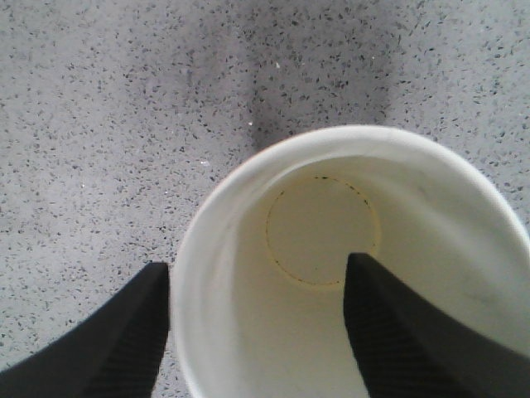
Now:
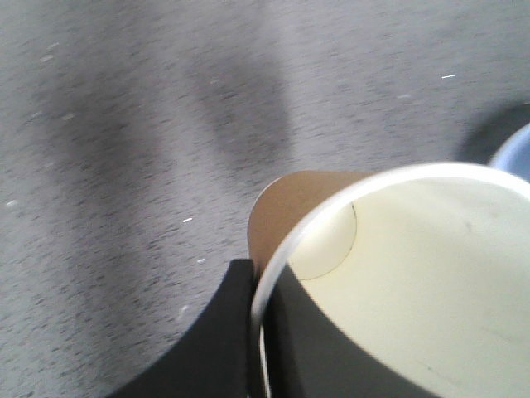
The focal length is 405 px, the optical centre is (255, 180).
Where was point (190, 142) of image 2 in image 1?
[441, 115]
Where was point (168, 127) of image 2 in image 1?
[414, 90]
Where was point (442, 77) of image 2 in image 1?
out of view
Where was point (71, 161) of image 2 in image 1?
[283, 120]
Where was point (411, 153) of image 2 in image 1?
out of view
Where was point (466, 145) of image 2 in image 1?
out of view
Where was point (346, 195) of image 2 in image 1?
moved
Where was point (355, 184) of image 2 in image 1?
moved
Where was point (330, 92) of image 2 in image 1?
out of view
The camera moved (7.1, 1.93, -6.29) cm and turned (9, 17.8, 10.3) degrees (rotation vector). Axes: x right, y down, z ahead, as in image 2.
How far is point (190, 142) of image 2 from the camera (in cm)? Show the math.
In image 1: (441, 115)
Lens distortion: small
Without the rotation = (441, 115) rotated by (-9, -17.8, -10.3) degrees = (295, 164)
Disparity in x = 295 − 190 = 105 px
Pixels from centre = 295 − 255 = 40 px
Depth = (focal length × move right − pixels from centre × move ahead) / disparity = (405 × 7.1 − 40 × (-6.29)) / 105 = (2875.5 − (-251.6)) / 105 = 3127.1 / 105 = 29.8 cm
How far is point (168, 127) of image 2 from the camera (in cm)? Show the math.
In image 1: (414, 90)
Lens distortion: small
Without the rotation = (414, 90) rotated by (-9, -17.8, -10.3) degrees = (268, 145)
Disparity in x = 268 − 168 = 100 px
Pixels from centre = 268 − 255 = 13 px
Depth = (focal length × move right − pixels from centre × move ahead) / disparity = (405 × 7.1 − 13 × (-6.29)) / 100 = (2875.5 − (-81.77)) / 100 = 2957.27 / 100 = 29.6 cm
